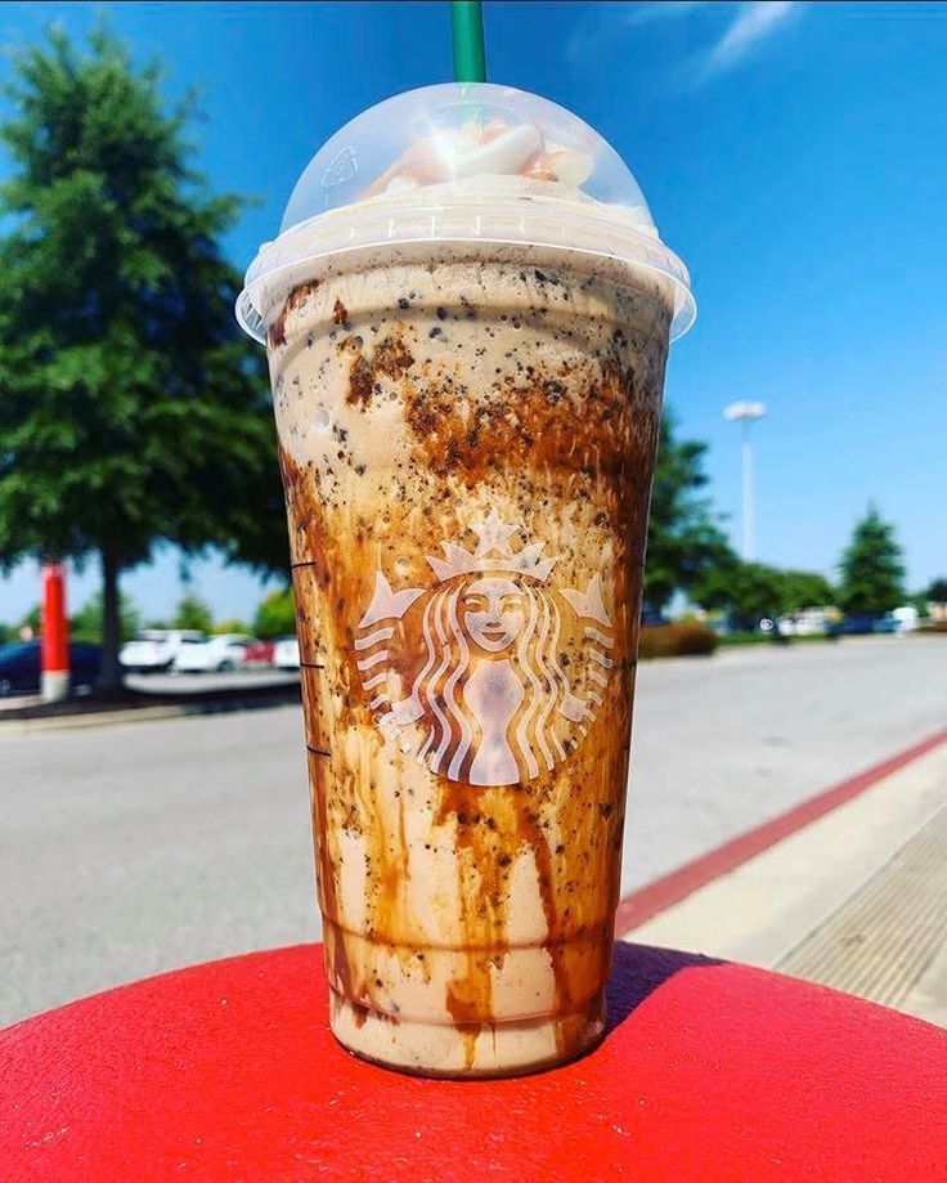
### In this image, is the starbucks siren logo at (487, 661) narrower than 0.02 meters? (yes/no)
No.

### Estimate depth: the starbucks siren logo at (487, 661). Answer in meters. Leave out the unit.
0.301

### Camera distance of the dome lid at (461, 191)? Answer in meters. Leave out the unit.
0.304

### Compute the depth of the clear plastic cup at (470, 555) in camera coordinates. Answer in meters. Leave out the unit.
0.301

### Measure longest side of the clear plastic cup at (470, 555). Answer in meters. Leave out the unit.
0.217

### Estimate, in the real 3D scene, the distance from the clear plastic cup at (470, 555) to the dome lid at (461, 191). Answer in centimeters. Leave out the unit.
8.0

